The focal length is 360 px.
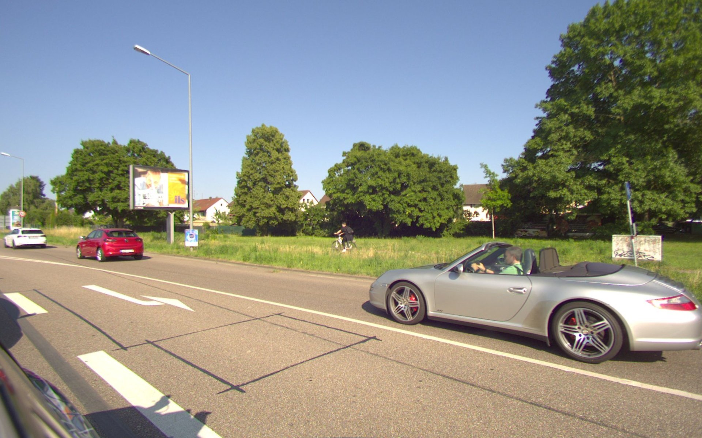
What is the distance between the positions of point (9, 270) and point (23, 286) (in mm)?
5065

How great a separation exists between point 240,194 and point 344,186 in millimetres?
15989

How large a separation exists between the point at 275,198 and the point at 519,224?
29.3 meters

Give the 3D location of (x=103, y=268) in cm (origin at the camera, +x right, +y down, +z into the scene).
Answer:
(-906, 184, 1363)

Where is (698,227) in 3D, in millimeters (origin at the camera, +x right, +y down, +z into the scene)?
(38626, 1058, 39942)

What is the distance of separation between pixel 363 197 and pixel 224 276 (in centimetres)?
2528

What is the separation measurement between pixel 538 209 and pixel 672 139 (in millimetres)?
11100

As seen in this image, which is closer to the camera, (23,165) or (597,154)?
(597,154)

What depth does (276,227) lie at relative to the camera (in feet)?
172

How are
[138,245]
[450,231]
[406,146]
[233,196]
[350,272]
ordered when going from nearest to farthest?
[350,272]
[138,245]
[406,146]
[450,231]
[233,196]

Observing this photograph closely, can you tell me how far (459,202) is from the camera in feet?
126

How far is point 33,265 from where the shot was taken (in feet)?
48.3

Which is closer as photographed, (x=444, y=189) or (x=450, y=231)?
(x=444, y=189)

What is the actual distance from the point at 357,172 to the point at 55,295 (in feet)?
101

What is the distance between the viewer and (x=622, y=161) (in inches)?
1075

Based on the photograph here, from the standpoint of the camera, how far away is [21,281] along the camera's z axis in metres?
10.3

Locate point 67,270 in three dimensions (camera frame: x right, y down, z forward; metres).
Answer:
(-9.91, 1.82, 12.98)

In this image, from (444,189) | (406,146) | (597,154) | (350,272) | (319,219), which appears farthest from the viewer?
(319,219)

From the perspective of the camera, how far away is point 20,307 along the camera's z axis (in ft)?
22.1

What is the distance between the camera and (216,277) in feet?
36.5

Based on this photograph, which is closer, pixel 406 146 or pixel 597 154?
pixel 597 154

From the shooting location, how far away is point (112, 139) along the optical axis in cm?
6158

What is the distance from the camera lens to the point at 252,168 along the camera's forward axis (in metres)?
48.1
